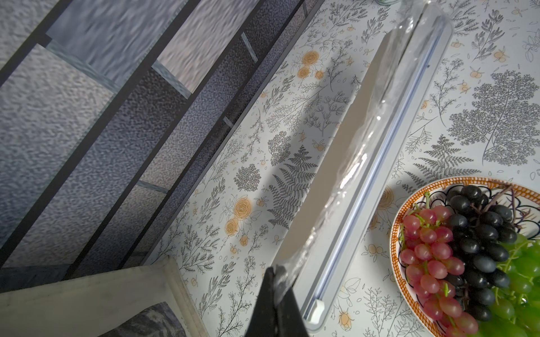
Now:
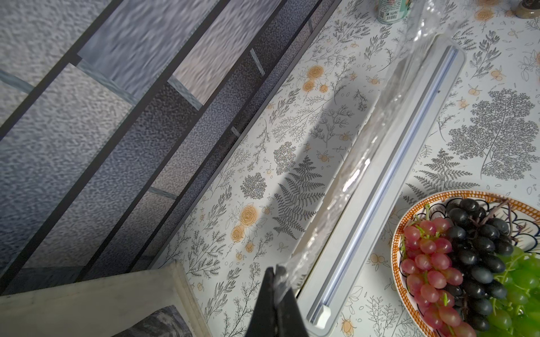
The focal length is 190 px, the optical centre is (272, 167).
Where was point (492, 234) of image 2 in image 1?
[495, 221]
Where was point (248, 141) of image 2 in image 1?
[241, 132]
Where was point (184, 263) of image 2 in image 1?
[177, 258]
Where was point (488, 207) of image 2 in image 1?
[490, 194]
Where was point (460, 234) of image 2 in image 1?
[461, 222]
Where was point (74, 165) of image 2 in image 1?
[52, 157]
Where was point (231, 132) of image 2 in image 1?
[224, 123]
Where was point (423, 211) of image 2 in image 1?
[423, 199]
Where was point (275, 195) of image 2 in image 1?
[270, 187]
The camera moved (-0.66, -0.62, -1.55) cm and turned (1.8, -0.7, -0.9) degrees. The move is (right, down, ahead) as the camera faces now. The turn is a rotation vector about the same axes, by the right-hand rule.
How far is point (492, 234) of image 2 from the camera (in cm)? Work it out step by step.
Match in image 1: (495, 221)
Lens distortion: small
With the camera's turn undone = (495, 221) rotated by (-1.8, 0.7, 0.9) degrees = (502, 232)
Shift in x = 502 - 492 = 10 px
Pixels from centre = 502 - 272 = 230 px
Depth = (focal length × move right - pixels from centre × move ahead) / shift = (190 × (-0.66) - 230 × (-1.55)) / 10 = (-125.4 - (-356.5)) / 10 = 231.1 / 10 = 23.1 cm
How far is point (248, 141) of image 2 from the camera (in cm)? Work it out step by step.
Match in image 1: (241, 132)
Lens distortion: small
With the camera's turn undone = (241, 132) rotated by (-1.8, 0.7, 0.9) degrees = (244, 138)
Shift in x = 244 - 248 = -4 px, too small to triangulate
Estimated depth ≈ 46.4 cm
